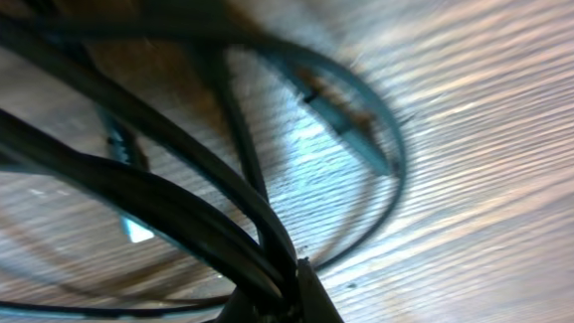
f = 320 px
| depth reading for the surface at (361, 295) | 16.4 centimeters |
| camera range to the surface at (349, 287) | 15.7 centimeters |
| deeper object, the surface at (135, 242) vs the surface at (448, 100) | the surface at (135, 242) |
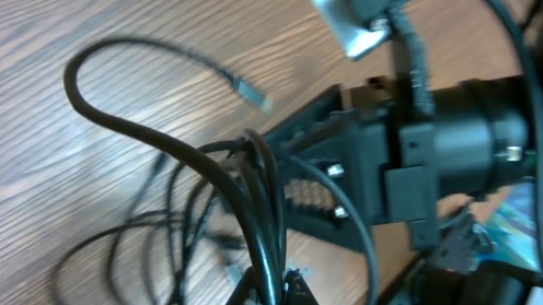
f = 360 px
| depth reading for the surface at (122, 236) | 35.5 centimeters |
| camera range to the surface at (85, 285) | 33.7 centimeters |
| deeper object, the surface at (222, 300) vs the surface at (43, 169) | the surface at (222, 300) |
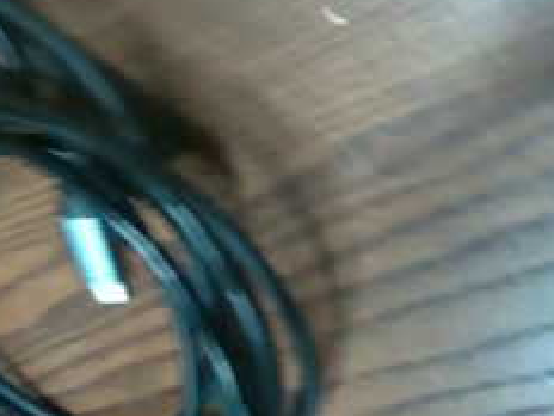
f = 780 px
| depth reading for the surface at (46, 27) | 16.3 centimeters |
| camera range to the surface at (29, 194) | 19.7 centimeters |
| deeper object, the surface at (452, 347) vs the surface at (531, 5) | the surface at (452, 347) |
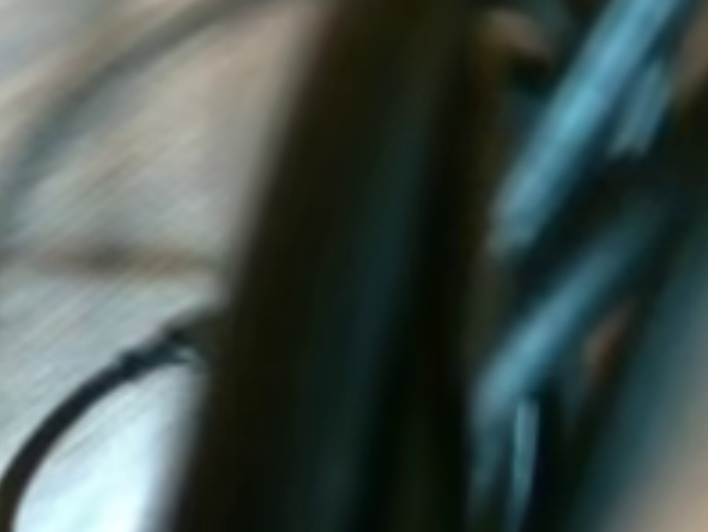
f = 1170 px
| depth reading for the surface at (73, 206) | 24.4 centimeters |
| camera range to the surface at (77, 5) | 23.7 centimeters |
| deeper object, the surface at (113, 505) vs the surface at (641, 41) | the surface at (641, 41) |
